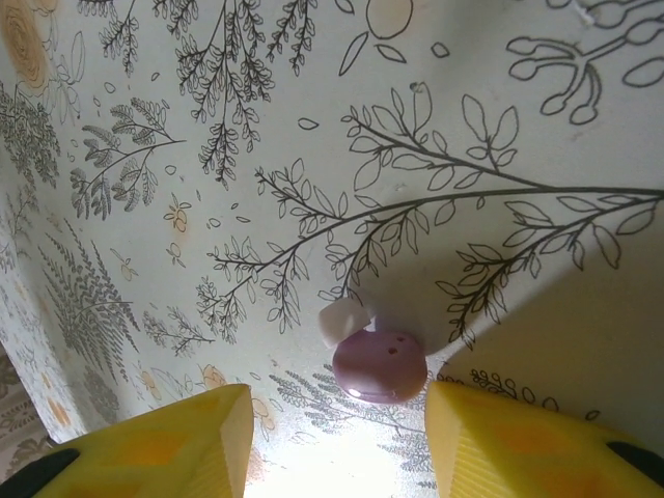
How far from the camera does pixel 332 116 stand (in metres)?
0.083

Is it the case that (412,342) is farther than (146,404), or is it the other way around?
(146,404)

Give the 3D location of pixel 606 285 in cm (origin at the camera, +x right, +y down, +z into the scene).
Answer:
(4.2, 0.6, 6.2)

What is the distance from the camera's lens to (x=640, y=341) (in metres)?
0.062

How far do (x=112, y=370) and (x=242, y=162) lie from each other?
8.22 inches

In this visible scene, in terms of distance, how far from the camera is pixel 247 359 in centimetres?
14.0

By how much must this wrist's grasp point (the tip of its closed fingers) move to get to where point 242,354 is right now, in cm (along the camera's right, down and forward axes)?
(-3.3, 0.1, 4.7)

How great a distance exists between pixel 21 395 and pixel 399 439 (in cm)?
71.8

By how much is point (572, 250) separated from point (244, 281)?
3.52 inches

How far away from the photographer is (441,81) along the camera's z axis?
67mm

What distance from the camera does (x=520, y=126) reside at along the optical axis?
6.2 centimetres

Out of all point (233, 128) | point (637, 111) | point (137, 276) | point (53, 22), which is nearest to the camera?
point (637, 111)

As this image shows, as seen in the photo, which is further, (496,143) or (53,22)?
(53,22)

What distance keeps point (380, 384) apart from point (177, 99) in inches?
3.65

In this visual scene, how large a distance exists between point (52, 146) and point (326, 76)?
0.539ft

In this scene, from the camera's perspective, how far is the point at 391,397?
0.084 metres

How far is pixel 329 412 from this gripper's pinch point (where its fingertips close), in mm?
30

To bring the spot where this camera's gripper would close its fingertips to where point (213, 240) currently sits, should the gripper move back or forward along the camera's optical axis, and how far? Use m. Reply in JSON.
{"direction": "forward", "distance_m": 0.033}

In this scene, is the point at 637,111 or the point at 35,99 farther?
the point at 35,99

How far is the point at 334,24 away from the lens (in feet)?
0.248

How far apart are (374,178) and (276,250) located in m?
0.039

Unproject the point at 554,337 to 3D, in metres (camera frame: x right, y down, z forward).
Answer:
(0.038, 0.016, 0.070)

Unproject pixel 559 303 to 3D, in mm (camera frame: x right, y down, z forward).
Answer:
(38, 9, 68)

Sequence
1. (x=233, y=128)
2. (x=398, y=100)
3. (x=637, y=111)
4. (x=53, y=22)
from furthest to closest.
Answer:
(x=53, y=22), (x=233, y=128), (x=398, y=100), (x=637, y=111)

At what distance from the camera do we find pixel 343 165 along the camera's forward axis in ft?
0.281

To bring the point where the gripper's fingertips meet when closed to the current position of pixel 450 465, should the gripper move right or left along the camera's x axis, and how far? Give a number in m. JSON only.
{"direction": "right", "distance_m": 0.021}

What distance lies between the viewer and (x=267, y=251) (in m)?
0.112
